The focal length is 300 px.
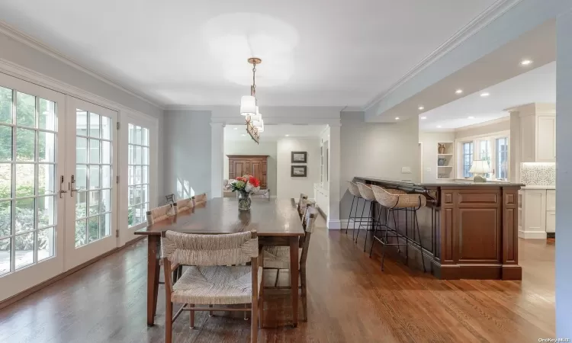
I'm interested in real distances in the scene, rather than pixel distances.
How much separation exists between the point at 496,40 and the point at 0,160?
4101 mm

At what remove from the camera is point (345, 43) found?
2873mm

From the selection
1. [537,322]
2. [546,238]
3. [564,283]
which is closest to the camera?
[564,283]

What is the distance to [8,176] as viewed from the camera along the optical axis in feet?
8.71

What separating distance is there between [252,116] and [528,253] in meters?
4.20

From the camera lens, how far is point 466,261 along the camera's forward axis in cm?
326

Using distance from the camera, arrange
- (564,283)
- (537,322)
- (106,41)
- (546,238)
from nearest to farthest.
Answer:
(564,283) → (537,322) → (106,41) → (546,238)

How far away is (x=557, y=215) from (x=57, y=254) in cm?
428

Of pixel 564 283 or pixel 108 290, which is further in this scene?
pixel 108 290

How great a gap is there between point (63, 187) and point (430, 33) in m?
3.97

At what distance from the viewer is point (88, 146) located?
3750 mm

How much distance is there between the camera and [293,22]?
247 centimetres

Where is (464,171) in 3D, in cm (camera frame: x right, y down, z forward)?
(509, 1, 868)

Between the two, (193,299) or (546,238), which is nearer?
(193,299)

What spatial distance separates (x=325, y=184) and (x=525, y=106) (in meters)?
3.92

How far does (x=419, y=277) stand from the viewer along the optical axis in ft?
10.7

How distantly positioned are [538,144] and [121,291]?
21.2 feet

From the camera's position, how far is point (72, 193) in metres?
3.42

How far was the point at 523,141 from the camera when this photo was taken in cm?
534

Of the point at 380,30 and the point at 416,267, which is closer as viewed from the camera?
the point at 380,30

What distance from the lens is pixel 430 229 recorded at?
349 cm

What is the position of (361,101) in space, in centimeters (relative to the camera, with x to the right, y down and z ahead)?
(133, -122, 534)

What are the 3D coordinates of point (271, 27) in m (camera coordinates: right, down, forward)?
(-0.12, -1.21, 2.56)
